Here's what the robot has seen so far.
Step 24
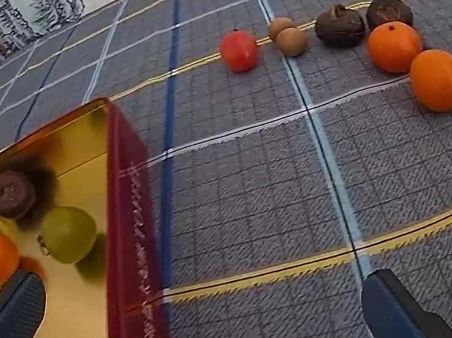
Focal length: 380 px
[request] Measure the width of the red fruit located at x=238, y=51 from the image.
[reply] about 3 centimeters
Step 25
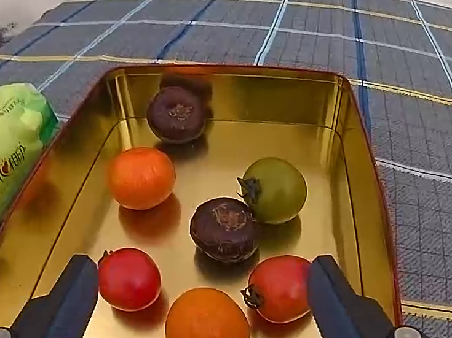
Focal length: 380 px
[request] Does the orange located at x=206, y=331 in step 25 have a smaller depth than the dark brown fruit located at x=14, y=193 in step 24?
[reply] yes
